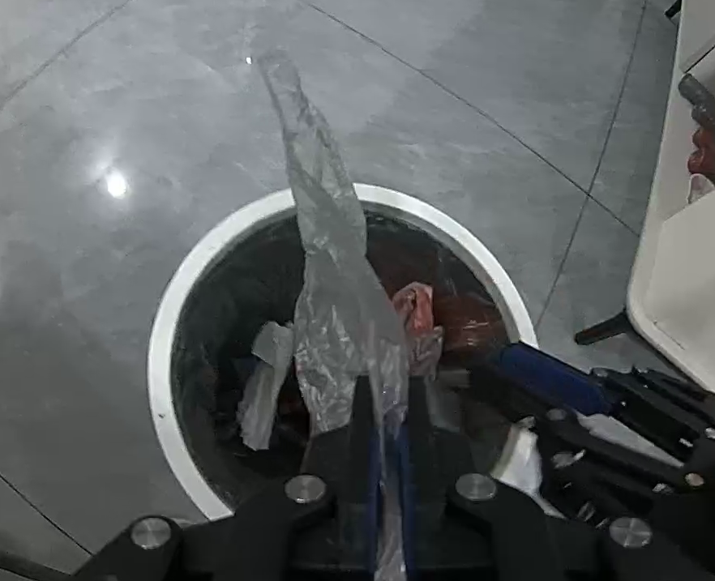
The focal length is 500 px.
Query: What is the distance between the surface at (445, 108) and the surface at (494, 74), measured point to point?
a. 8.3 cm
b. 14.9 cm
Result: b
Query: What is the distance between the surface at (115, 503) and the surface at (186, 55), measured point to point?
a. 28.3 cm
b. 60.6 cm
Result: b
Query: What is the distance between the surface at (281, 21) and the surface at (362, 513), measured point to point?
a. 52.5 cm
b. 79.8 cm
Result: b
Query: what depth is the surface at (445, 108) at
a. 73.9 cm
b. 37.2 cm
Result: a
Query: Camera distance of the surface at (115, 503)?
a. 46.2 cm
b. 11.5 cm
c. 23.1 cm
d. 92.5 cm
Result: a
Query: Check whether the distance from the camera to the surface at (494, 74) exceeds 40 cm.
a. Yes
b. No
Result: a
